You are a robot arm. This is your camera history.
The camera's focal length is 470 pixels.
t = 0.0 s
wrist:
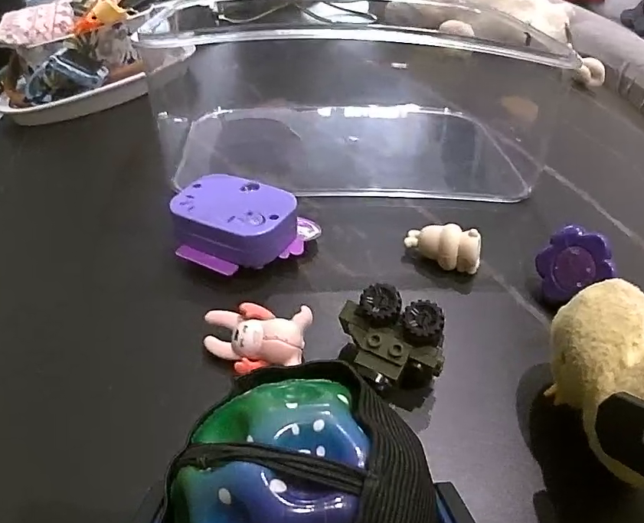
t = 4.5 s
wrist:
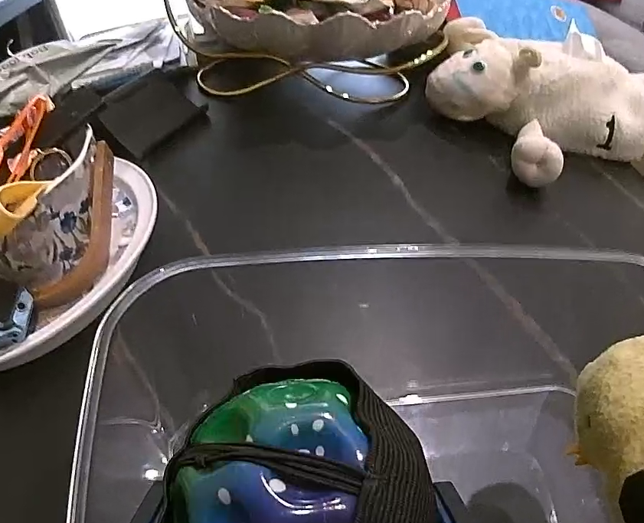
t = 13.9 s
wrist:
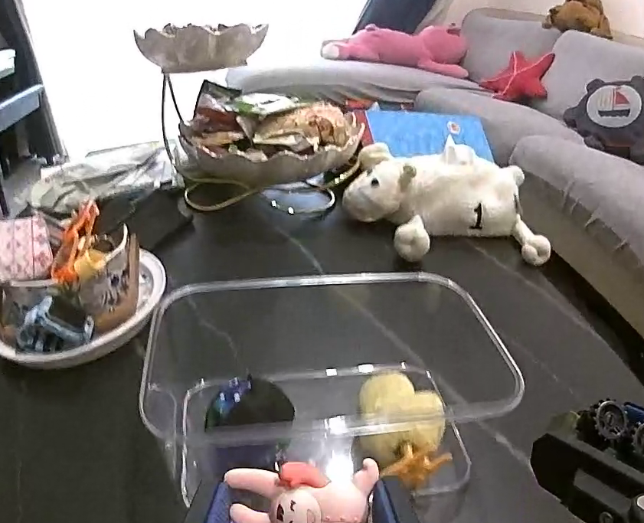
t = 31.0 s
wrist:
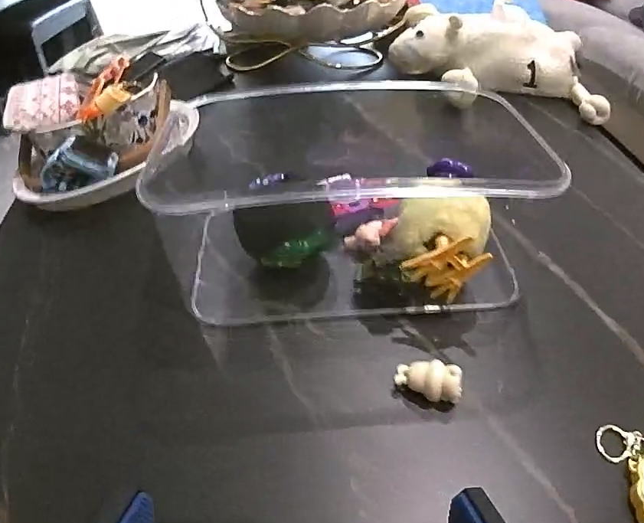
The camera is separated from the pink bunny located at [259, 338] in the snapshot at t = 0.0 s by 16.4 centimeters.
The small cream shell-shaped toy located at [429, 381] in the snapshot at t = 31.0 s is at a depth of 23.1 centimeters.
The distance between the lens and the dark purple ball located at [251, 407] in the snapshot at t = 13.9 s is 29.1 centimeters.
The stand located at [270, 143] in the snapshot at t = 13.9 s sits 62.6 centimeters from the camera.
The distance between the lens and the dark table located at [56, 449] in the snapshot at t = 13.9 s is 31.2 centimeters.
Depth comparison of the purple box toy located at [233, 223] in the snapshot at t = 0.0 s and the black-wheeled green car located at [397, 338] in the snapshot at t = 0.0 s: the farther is the purple box toy.
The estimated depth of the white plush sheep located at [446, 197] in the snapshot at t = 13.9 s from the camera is 63.5 centimeters.
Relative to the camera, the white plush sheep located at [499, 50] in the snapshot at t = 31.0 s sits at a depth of 54.6 centimeters.
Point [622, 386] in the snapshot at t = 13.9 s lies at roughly 41.4 centimeters from the camera.
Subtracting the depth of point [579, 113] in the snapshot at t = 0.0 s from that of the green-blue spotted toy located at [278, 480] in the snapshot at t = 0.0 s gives -35.2 centimeters.
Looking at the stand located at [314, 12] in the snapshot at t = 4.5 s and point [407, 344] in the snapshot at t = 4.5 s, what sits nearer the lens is point [407, 344] in the snapshot at t = 4.5 s.
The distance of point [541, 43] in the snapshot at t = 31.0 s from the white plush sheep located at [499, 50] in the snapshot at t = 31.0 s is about 7.7 centimeters.
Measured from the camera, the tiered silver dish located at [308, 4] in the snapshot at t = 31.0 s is 56.5 centimeters away.
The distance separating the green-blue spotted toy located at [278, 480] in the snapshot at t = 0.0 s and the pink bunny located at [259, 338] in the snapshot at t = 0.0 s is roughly 8.9 centimeters.
